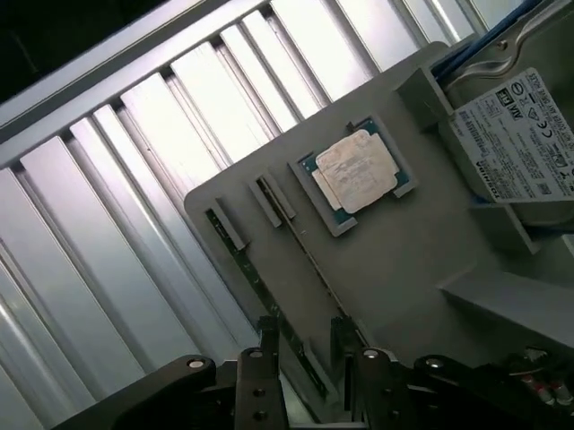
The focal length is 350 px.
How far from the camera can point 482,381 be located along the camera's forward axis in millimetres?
90

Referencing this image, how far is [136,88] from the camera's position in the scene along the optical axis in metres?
0.239

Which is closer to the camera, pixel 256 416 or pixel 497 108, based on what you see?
pixel 256 416

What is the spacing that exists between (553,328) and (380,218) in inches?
4.44

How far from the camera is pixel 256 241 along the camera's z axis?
23.6 centimetres

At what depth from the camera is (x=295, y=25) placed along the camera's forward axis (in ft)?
0.785

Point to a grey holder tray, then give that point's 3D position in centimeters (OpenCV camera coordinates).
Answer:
(404, 260), at (7.9, 2.8, 23.7)

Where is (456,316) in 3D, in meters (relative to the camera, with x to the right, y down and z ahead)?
(0.116, 0.066, 0.238)

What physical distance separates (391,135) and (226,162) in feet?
0.369

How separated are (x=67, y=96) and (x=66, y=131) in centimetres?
2.4

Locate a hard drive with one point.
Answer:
[516,134]

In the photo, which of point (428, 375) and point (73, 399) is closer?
point (428, 375)

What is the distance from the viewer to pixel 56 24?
1.049 metres

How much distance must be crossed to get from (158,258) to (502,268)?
23.5cm

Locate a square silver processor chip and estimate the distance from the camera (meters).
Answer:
[360, 173], 0.222 meters

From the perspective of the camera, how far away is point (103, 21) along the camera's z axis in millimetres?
1045

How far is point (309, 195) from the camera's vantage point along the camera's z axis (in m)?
0.224

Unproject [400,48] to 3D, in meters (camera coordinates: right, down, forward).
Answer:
(0.078, -0.117, 0.240)

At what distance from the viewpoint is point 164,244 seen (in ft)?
0.787

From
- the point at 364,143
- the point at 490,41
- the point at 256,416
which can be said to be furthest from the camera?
the point at 364,143
